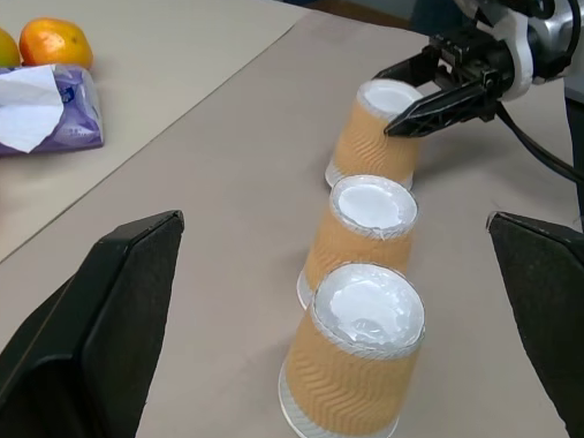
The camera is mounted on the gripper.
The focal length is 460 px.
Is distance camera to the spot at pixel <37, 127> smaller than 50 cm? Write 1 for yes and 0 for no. 1
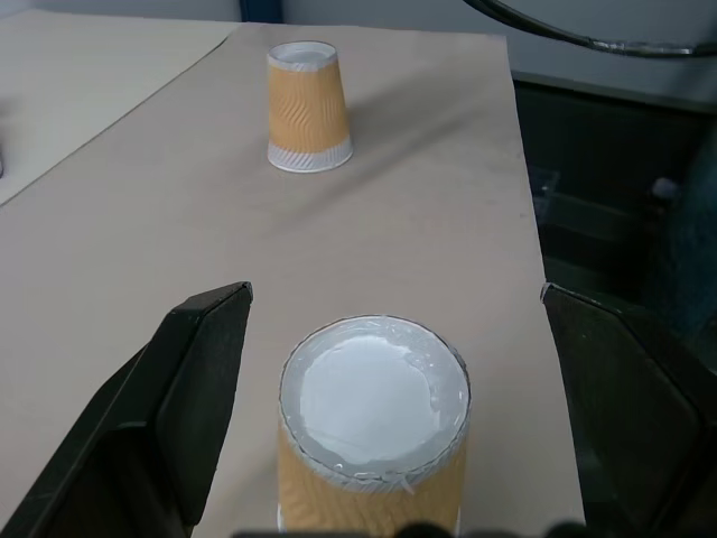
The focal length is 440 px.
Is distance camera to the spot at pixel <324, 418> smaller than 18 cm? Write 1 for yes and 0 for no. 1
